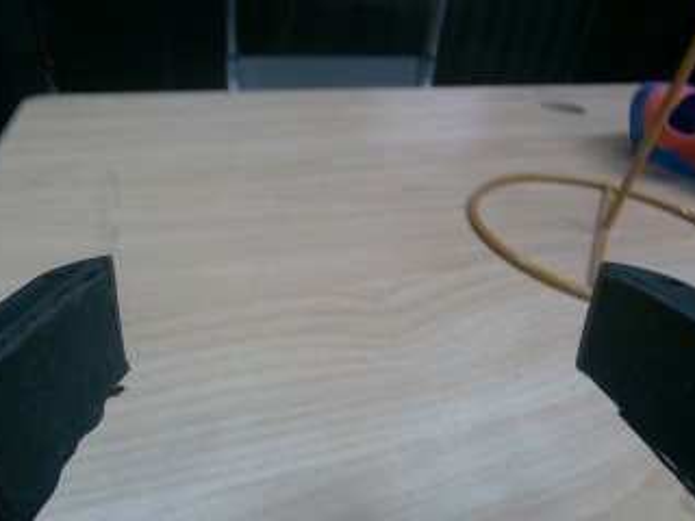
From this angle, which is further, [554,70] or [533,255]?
[554,70]

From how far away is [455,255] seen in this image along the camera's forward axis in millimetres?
262

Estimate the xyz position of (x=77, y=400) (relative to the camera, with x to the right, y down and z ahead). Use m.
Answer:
(-0.043, 0.022, 0.071)

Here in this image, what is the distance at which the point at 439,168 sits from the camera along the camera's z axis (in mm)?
366

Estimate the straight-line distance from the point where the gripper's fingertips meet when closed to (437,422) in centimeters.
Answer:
8.0

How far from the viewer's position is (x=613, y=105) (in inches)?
22.91

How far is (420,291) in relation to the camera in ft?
0.758

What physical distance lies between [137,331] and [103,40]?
173.8 centimetres

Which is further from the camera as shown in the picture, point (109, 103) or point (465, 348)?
point (109, 103)

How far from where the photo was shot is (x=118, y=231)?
24.8cm

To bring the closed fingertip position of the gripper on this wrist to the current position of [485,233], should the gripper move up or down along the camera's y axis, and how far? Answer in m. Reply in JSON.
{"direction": "up", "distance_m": 0.023}

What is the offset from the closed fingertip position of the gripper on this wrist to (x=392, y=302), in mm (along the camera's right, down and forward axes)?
(21, 12, 107)

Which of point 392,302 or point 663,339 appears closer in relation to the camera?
point 663,339

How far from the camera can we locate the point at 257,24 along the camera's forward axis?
172.3cm

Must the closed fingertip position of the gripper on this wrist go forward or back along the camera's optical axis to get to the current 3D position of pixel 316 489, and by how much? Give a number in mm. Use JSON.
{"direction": "forward", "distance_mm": 27}

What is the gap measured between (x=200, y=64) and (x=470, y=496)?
1646 mm

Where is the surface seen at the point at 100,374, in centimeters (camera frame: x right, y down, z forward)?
(-4.3, 2.0, 7.9)

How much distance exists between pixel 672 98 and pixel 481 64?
2.341 metres

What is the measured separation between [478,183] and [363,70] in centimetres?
160.1

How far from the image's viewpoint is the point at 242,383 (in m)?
0.172

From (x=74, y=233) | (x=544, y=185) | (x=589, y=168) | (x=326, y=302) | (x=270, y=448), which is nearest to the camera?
(x=270, y=448)

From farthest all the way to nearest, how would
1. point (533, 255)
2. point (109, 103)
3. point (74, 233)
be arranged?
1. point (109, 103)
2. point (533, 255)
3. point (74, 233)

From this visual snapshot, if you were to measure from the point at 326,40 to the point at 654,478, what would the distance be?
1.957m

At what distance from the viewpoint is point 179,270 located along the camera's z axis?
225mm

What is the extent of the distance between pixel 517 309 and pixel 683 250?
0.137 m

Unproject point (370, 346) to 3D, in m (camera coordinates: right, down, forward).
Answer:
(0.009, 0.035, 0.196)

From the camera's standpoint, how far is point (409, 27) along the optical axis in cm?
195.2
